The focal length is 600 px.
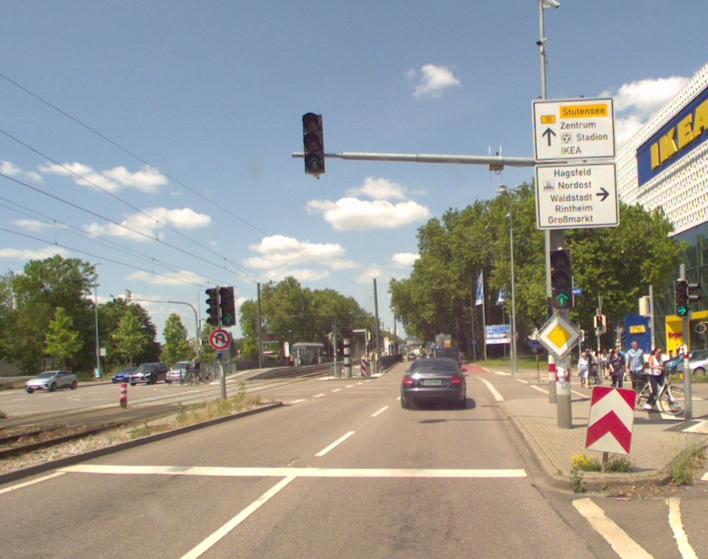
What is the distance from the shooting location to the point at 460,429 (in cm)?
1170

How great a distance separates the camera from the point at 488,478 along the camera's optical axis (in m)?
7.04

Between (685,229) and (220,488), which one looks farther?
(685,229)

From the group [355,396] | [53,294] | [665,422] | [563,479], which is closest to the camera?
[563,479]

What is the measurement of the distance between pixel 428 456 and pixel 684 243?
51414mm

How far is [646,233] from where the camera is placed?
50.1 metres

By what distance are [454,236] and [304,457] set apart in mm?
67934

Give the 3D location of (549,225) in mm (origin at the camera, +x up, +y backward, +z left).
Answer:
(1010, -11167, -3753)

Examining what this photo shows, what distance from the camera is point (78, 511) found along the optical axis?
6.21m

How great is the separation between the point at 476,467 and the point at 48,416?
16.0 m

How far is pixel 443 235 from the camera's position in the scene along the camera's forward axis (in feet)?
257

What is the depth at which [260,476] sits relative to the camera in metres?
7.54

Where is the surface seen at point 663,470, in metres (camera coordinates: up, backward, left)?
(-2.24, -6.58, -3.72)

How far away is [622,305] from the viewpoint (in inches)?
1938

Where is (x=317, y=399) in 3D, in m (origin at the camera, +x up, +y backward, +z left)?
(-4.22, -21.30, 1.18)

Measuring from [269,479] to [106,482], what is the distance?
204 centimetres

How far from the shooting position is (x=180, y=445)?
10454 mm

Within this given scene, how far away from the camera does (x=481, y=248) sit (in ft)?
236

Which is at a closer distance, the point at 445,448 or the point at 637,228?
the point at 445,448

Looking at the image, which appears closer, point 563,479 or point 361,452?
point 563,479

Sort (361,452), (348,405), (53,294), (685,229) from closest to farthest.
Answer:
(361,452) → (348,405) → (685,229) → (53,294)

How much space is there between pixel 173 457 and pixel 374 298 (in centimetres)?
5179

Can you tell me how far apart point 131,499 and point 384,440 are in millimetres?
4994
